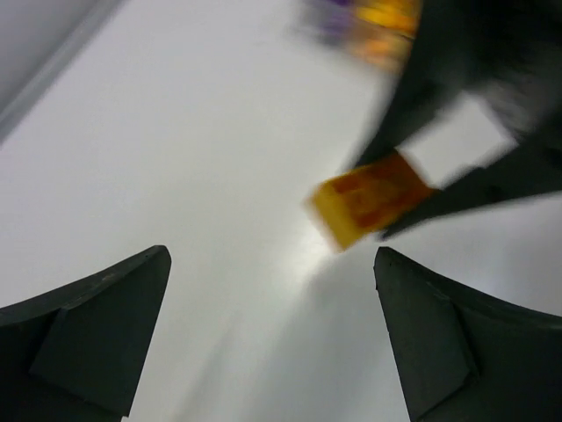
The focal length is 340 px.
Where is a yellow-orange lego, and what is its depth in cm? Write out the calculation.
Position in the image: (357, 202)
Edge pixels: (356, 169), (387, 225)
Size in the image = sqrt((387 - 356)^2 + (225 - 169)^2) = 64 px
True size ≈ 3.3 cm
Depth = focal length * true size / size in the image = 340 * 3.3 / 64 = 17.5 cm
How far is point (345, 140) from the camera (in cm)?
41.2
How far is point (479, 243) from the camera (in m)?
0.37
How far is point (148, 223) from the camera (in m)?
0.40
